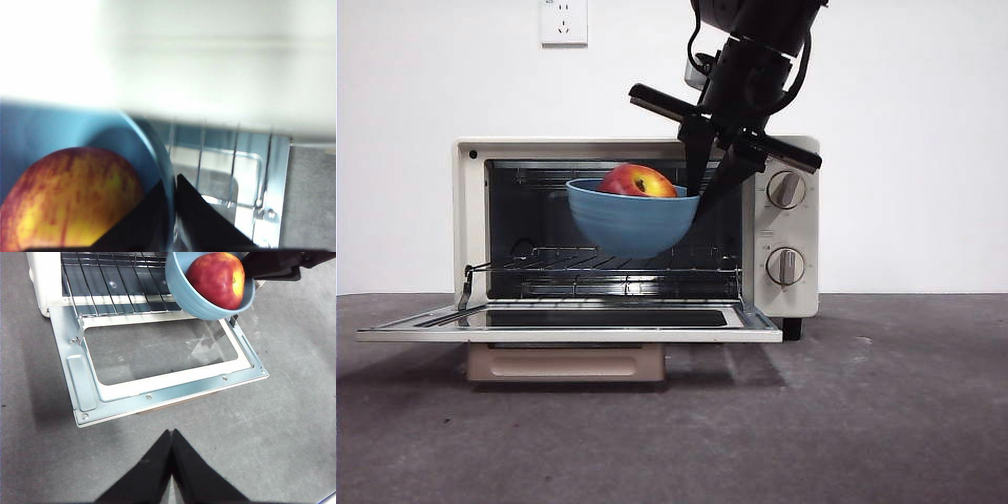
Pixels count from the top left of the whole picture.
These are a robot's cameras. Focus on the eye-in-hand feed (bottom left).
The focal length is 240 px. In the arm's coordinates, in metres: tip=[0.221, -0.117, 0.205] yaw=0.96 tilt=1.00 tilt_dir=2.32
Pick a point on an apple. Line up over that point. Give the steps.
Apple: pixel (216, 279)
Going straight down, the gripper lands at: (122, 497)
Error right in the image ≈ 0.066 m
Error up in the image ≈ 0.216 m
Image right, in the arm's axes = (cos(yaw), sin(yaw)) = (cos(0.96), sin(0.96)) = (0.574, 0.819)
Image up, in the arm's axes = (-sin(yaw), cos(yaw)) = (-0.819, 0.574)
Move = error right × image right + error up × image up = 0.066 × (0.574, 0.819) + 0.216 × (-0.819, 0.574) = (-0.139, 0.178) m
Target = tip + move = (0.221, -0.117) + (-0.139, 0.178) = (0.082, 0.061) m
Distance to move = √((-0.139)² + 0.178²) = 0.226 m
Lined up before the move (within 0.02 m)? 0.226 ≥ 0.02, so no
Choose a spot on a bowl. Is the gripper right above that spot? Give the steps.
Bowl: pixel (195, 302)
Going straight down, the gripper lands at: (122, 497)
Error right in the image ≈ 0.046 m
Error up in the image ≈ 0.193 m
Image right, in the arm's axes = (cos(yaw), sin(yaw)) = (cos(0.96), sin(0.96)) = (0.574, 0.819)
Image up, in the arm's axes = (-sin(yaw), cos(yaw)) = (-0.819, 0.574)
Move = error right × image right + error up × image up = 0.046 × (0.574, 0.819) + 0.193 × (-0.819, 0.574) = (-0.132, 0.148) m
Target = tip + move = (0.221, -0.117) + (-0.132, 0.148) = (0.089, 0.031) m
Distance to move = √((-0.132)² + 0.148²) = 0.198 m
Lined up (within 0.02 m)? 0.198 ≥ 0.02, so no
